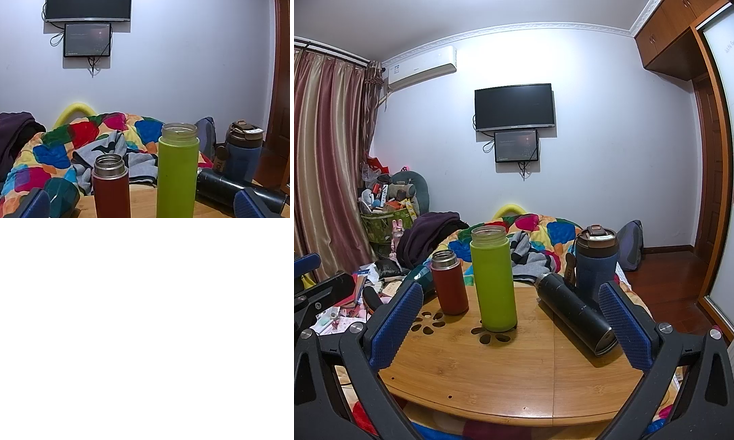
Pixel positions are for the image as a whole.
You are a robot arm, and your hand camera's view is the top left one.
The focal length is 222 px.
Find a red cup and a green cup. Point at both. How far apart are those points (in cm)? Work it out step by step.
Red cup: at (111, 192), depth ≈ 33.6 cm
Green cup: at (176, 178), depth ≈ 32.3 cm
Gap across the image ≈ 10.3 cm
Depth gap = 33.6 − 32.3 = 1.3 cm
Distance = √(gap across the image² + depth gap²) = √(10.3² + 1.3²) = 10.4 cm
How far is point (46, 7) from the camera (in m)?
1.581
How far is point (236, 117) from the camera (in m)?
2.438
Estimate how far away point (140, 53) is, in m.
1.965
